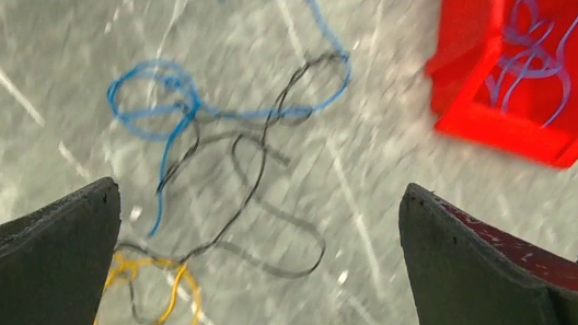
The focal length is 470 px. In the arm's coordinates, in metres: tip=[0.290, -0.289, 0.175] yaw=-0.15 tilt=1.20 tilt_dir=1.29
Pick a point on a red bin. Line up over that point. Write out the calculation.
Red bin: at (527, 72)
Going straight down, the gripper lands at: (189, 234)
Gap right in the picture ≈ 0.263 m
Gap up in the picture ≈ 0.137 m
Picture right, in the arm's axes = (cos(yaw), sin(yaw)) = (cos(-0.15), sin(-0.15)) = (0.989, -0.149)
Picture up, in the arm's axes = (-sin(yaw), cos(yaw)) = (0.149, 0.989)
Move = gap right × picture right + gap up × picture up = 0.263 × (0.989, -0.149) + 0.137 × (0.149, 0.989) = (0.281, 0.096) m
Target = tip + move = (0.290, -0.289) + (0.281, 0.096) = (0.571, -0.193) m
Distance to move = √(0.281² + 0.096²) = 0.297 m
Lined up already (within 0.02 m)? 0.297 ≥ 0.02, so no
